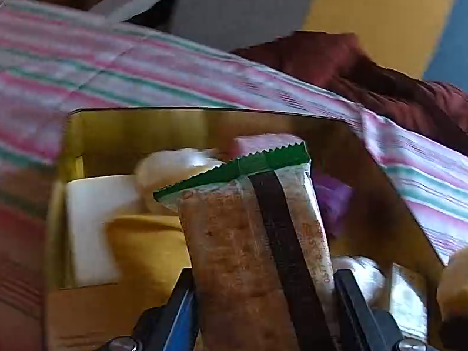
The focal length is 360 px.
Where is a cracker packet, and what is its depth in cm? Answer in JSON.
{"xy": [249, 215], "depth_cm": 11.7}
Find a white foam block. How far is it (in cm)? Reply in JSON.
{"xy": [96, 199], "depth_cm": 25.4}
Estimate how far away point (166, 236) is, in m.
0.162
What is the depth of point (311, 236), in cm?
11.3
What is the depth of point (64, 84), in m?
0.378
